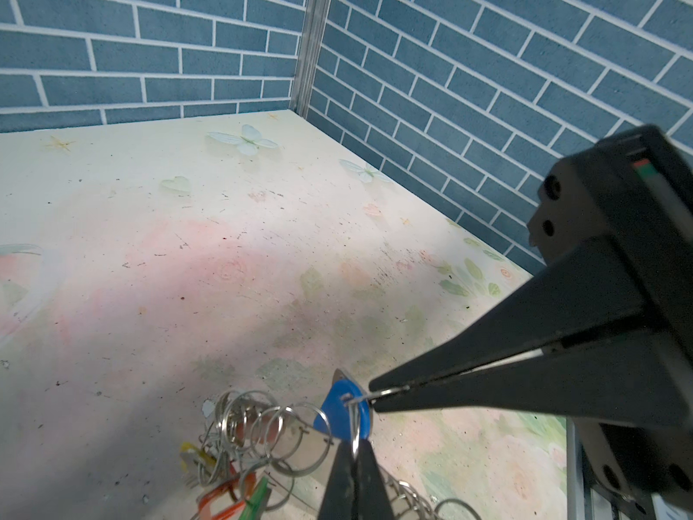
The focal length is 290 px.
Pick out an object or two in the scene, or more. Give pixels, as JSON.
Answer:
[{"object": "blue key", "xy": [338, 408]}, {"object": "keyring", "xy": [277, 425]}]

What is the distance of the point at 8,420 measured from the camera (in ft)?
0.60

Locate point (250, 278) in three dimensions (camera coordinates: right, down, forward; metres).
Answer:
(-0.107, 0.021, 0.325)

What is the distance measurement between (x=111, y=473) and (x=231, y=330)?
0.401 feet

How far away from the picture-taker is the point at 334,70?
0.69 m

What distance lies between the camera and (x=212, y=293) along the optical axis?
0.30 meters

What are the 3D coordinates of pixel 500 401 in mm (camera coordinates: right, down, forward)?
(44, 38, 79)

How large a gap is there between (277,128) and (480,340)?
630 mm

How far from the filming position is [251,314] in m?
0.29

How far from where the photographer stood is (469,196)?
0.63m

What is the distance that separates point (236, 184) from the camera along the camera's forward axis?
43.7 cm

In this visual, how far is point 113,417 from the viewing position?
0.20m

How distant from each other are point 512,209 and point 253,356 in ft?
1.84

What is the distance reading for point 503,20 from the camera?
50.1 cm

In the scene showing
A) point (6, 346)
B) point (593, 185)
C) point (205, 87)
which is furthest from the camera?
point (205, 87)

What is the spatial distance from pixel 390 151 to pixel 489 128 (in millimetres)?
209

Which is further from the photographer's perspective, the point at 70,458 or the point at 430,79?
the point at 430,79

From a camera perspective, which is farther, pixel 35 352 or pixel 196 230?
pixel 196 230
